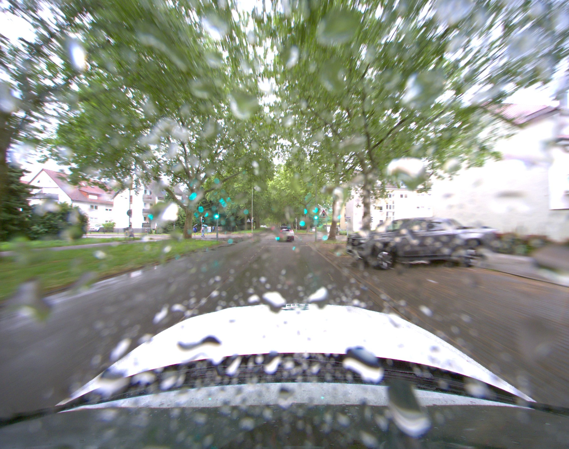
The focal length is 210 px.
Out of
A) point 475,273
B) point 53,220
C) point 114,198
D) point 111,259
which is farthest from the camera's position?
point 114,198

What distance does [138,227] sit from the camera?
4290cm

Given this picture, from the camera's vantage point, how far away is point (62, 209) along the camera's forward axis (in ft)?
71.0

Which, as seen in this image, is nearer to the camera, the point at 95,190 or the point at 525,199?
the point at 525,199

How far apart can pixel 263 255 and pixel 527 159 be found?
19.8m

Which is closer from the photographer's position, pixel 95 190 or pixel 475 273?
pixel 475 273

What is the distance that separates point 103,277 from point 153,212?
4219 centimetres

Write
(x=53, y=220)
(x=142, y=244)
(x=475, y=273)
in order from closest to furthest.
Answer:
(x=475, y=273) < (x=142, y=244) < (x=53, y=220)

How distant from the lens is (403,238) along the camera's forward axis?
7.35 m

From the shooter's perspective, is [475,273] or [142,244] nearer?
[475,273]

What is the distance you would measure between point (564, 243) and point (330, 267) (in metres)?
9.30

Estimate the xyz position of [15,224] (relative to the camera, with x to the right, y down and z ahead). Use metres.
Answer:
(-25.25, 0.13, 19.70)

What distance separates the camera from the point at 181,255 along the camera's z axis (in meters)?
11.4

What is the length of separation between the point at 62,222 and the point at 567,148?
4199cm

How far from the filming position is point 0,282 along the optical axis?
525 cm

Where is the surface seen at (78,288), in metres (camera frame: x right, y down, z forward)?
(-5.61, 1.73, 5.68)

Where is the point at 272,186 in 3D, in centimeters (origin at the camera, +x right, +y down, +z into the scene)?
(-301, -674, 3948)

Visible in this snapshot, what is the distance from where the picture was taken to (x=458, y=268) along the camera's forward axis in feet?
24.0

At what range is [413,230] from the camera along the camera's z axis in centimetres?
852

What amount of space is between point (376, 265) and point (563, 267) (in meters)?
5.93

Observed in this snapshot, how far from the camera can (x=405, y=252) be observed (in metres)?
7.35

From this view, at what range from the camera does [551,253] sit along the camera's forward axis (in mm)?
8927

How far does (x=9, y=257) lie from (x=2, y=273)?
2.38 metres
